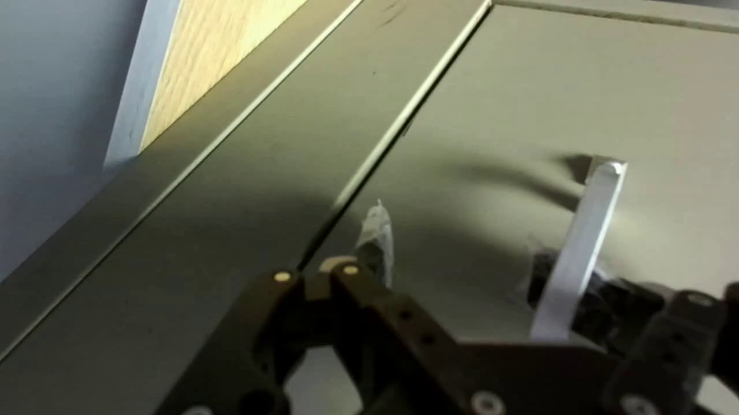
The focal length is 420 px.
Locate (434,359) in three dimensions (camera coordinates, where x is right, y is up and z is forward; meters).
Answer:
(0.012, -0.028, 0.080)

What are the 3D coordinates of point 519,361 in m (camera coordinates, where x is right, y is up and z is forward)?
(0.031, -0.032, 0.090)

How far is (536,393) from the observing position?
0.082 m

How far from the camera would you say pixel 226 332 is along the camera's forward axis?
94 mm

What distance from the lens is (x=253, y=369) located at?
84 millimetres

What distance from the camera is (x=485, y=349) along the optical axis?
94 millimetres

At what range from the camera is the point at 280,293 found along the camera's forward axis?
109 millimetres

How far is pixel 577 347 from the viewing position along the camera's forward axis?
96 mm

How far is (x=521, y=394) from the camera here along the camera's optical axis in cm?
8.1

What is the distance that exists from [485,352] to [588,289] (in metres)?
0.056

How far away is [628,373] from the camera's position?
0.250 ft

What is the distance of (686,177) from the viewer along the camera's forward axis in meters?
0.183

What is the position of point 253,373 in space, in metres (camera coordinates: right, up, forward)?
(-0.023, -0.032, 0.083)
